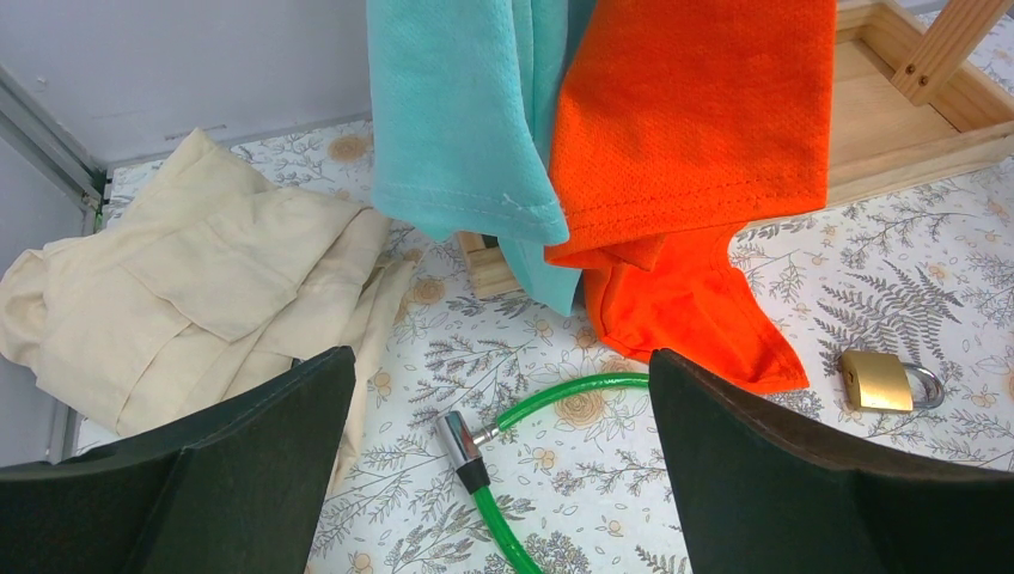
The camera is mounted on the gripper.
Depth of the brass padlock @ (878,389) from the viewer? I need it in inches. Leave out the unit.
15.4
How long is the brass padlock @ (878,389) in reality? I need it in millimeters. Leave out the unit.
81
